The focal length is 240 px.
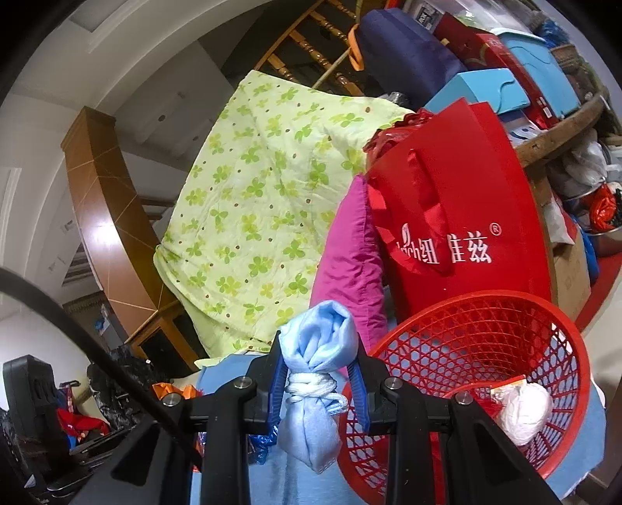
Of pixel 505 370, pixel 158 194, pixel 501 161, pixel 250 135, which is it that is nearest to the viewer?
pixel 501 161

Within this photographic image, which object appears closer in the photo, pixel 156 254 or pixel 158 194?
pixel 156 254

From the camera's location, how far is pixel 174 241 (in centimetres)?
122.7

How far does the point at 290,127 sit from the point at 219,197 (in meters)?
0.555

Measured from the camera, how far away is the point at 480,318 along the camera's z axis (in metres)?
0.229

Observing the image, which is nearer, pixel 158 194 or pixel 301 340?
pixel 301 340

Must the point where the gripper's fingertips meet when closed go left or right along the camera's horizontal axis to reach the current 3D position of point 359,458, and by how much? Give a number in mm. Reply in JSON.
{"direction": "right", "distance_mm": 39}

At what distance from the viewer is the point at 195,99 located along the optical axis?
2.078 metres

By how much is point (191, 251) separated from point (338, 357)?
1.318 meters

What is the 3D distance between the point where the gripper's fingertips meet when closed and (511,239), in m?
0.212

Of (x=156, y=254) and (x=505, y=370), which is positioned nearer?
(x=505, y=370)

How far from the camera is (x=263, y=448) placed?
362 millimetres

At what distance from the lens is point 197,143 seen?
2.941m

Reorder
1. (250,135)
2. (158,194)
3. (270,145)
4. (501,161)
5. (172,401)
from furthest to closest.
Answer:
(158,194) > (250,135) > (270,145) > (501,161) > (172,401)

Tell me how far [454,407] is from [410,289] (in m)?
0.367

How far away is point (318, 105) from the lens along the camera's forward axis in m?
0.764

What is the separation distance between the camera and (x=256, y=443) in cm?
36.0

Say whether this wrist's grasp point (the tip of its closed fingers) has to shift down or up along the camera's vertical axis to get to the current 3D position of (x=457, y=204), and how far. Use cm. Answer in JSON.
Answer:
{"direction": "up", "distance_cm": 11.5}

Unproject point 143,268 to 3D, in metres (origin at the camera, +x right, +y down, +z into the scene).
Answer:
(-0.980, -0.033, 1.112)

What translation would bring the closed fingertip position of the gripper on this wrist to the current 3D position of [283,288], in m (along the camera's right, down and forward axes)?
(-0.150, 0.032, 0.988)

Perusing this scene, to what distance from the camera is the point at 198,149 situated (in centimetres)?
312.1

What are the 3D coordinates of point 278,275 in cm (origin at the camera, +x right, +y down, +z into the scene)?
(-17.5, 0.8, 114.1)

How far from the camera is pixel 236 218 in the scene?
3.805 ft

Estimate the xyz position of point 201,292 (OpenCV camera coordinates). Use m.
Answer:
(-0.595, 0.099, 1.158)

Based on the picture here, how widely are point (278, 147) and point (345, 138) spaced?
0.387m

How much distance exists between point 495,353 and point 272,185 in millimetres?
1127

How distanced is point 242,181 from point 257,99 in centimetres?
46.9
